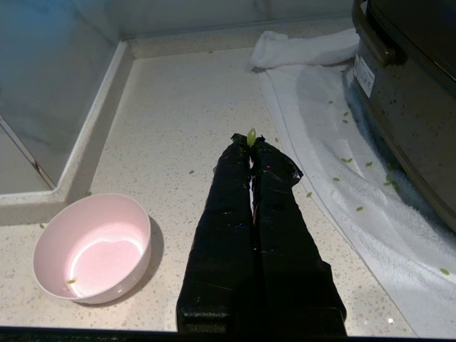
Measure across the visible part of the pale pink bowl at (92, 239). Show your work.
Actual size ≈ 11.7 cm
Endpoints: (92, 195), (92, 303)
Size in pixels = 303 - 195 = 108 px
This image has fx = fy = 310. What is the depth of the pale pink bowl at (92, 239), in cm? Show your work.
Distance from the camera = focal length * actual size / size in pixels = 310 * 11.7 / 108 = 33.6 cm
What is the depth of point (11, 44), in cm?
30.5
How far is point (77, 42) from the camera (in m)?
0.43
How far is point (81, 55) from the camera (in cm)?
44.6
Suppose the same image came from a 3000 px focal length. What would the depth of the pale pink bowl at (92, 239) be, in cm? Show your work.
Distance from the camera = focal length * actual size / size in pixels = 3000 * 11.7 / 108 = 325.0 cm
